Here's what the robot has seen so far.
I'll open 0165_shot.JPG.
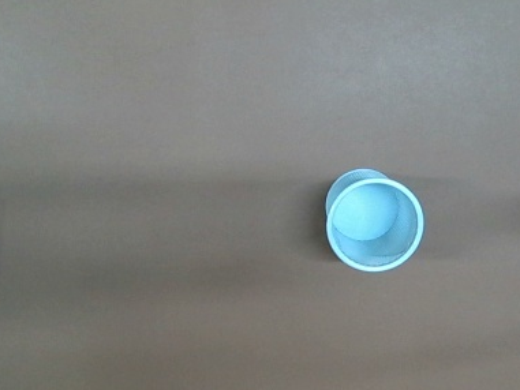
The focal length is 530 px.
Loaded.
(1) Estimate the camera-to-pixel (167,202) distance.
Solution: Estimated at 0.601m.
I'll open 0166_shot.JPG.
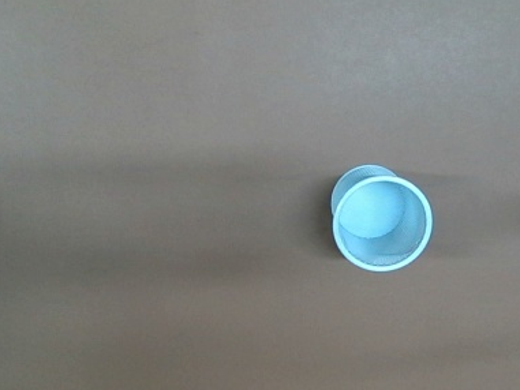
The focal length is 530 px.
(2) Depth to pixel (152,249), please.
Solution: I'd say 0.600m.
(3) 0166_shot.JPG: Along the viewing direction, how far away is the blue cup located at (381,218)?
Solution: The camera is 0.564m from the blue cup located at (381,218).
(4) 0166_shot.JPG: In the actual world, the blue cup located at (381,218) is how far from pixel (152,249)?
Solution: Just about 0.256m.
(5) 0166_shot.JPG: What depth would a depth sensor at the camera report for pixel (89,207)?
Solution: That's 0.598m.
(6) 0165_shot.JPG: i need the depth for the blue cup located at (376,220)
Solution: Estimated at 0.577m.
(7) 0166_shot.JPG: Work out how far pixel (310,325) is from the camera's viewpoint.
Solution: Its depth is about 0.599m.
